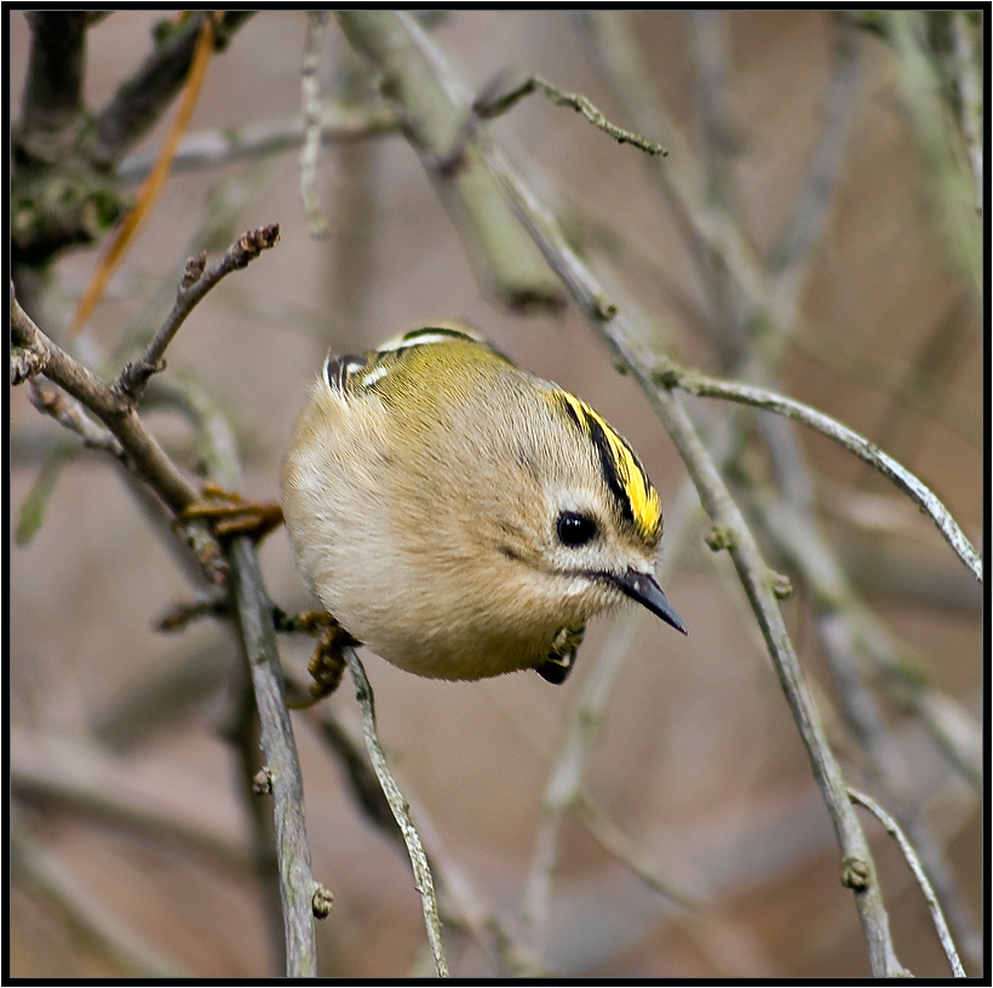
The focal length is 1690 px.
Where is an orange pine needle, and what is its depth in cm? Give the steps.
Pixel: (149, 183)
Opposite edges: (74, 335), (222, 11)
Apparent size = √((222 − 74)² + (335 − 11)²) = 356 px
Actual size ≈ 4.9 cm
Depth = focal length × actual size ÷ apparent size = 1690 × 4.9 ÷ 356 = 23.3 cm
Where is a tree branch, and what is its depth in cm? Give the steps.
Pixel: (400, 810)
Opposite edges: (349, 648), (446, 975)
Apparent size = √((446 − 349)² + (975 − 648)²) = 341 px
Actual size ≈ 3.4 cm
Depth = focal length × actual size ÷ apparent size = 1690 × 3.4 ÷ 341 = 16.9 cm
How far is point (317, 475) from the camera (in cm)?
22.0
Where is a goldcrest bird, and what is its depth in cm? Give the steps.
Pixel: (464, 507)
Opposite edges: (300, 417), (682, 631)
Apparent size = √((682 − 300)² + (631 − 417)²) = 438 px
Actual size ≈ 5.6 cm
Depth = focal length × actual size ÷ apparent size = 1690 × 5.6 ÷ 438 = 21.6 cm
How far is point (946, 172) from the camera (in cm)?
25.5
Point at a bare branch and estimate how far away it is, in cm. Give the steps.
Pixel: (740, 552)
Opposite edges: (492, 147), (903, 970)
Apparent size = √((903 − 492)² + (970 − 147)²) = 920 px
Actual size ≈ 10.0 cm
Depth = focal length × actual size ÷ apparent size = 1690 × 10.0 ÷ 920 = 18.4 cm
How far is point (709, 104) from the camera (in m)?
0.282
